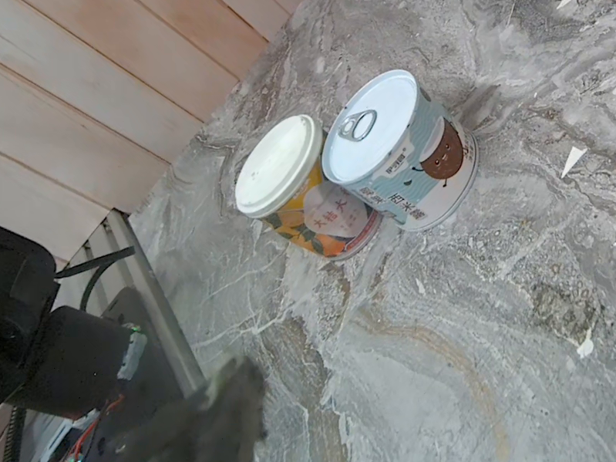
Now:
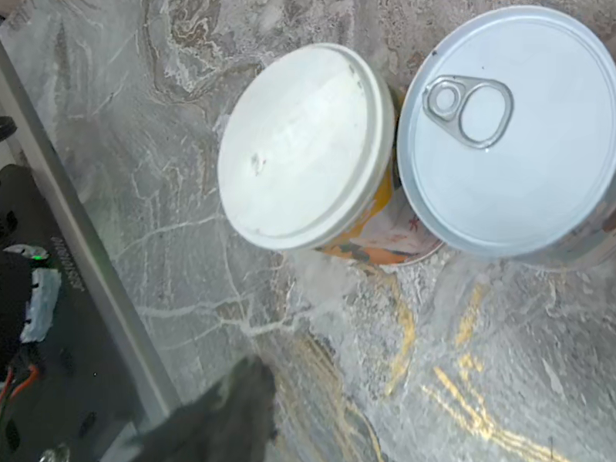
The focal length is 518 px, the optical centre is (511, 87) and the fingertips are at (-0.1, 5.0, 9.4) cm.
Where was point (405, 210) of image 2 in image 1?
[332, 195]
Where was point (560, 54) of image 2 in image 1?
[398, 86]
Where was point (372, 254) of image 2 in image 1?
[324, 243]
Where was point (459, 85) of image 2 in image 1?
[355, 118]
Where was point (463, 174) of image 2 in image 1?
[351, 155]
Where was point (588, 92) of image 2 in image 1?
[406, 95]
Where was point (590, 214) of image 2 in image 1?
[398, 146]
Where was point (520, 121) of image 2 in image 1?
[378, 122]
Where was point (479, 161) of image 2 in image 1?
[358, 146]
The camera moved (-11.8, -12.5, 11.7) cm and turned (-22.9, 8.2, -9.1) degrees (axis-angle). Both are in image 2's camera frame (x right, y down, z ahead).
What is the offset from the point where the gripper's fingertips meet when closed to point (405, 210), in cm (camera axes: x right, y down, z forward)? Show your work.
In image 1: (332, 195)
Lens distortion: small
With the camera's turn undone = (332, 195) rotated by (22.9, -8.2, 9.1) degrees = (242, -53)
Parallax in y = -53 − 210 = -263 px
Pixels from centre = -53 − 87 = -140 px
Depth = (focal length × move down − pixels from centre × move ahead) ÷ parallax = (518 × (-12.5) − (-140) × 11.7) ÷ (-263) = (-6475 − (-1638)) ÷ (-263) = -4837 ÷ (-263) = 18.4 cm
Right of the camera ≈ -3.8 cm
Down from the camera ≈ 4.1 cm
From the fingertips = (right, down, depth) − fingertips = (-3.8, 4.1, 18.4) − (-0.1, 5.0, 9.4) = (-3.7, -0.9, 9.0) cm
If I closed now, would that point be between the fingertips? no
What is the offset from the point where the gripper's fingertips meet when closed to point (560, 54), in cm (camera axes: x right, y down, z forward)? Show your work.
In image 1: (398, 86)
Lens distortion: small
With the camera's turn undone = (398, 86) rotated by (22.9, -8.2, 9.1) degrees = (321, -166)
Parallax in x = 321 − 560 = -239 px
Pixels from centre = 321 − 511 = -190 px
Depth = (focal length × move right − pixels from centre × move ahead) ÷ parallax = (518 × (-11.8) − (-190) × 11.7) ÷ (-239) = (-6112.4 − (-2223)) ÷ (-239) = -3889.4 ÷ (-239) = 16.3 cm
Right of the camera = (x − centre x) × depth ÷ focal length = (560 − 511) × 16.3 ÷ 518 = 1.5 cm
Down from the camera = (y − centre y) × depth ÷ focal length = (54 − 87) × 16.3 ÷ 518 = -1.0 cm
From the fingertips = (right, down, depth) − fingertips = (1.5, -1.0, 16.3) − (-0.1, 5.0, 9.4) = (1.6, -6.0, 6.9) cm
If I closed now, would that point be between the fingertips? no
